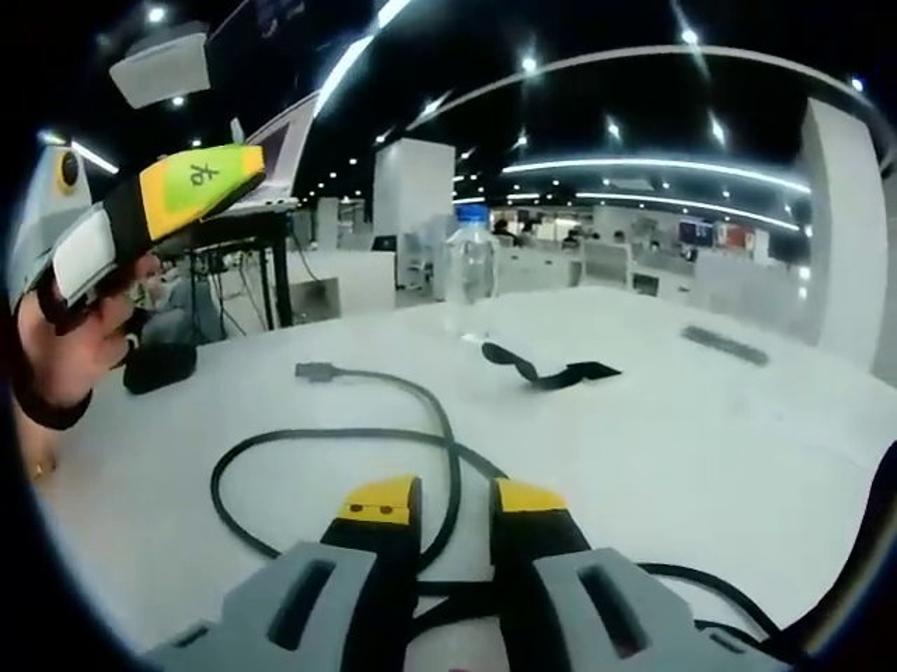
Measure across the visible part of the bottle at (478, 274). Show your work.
Actual span ≈ 5.1 cm
Endpoints: (447, 274), (496, 274)
Apparent span = 496 − 447 = 49 px
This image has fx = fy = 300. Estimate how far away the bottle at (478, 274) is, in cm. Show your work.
Depth = focal length × actual span ÷ apparent span = 300 × 5.1 ÷ 49 = 31.2 cm
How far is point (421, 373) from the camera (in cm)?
23.9
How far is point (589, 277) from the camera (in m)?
2.17
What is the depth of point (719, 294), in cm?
60.1
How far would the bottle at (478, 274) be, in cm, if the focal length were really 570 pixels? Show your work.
Depth = focal length × actual span ÷ apparent span = 570 × 5.1 ÷ 49 = 59.3 cm
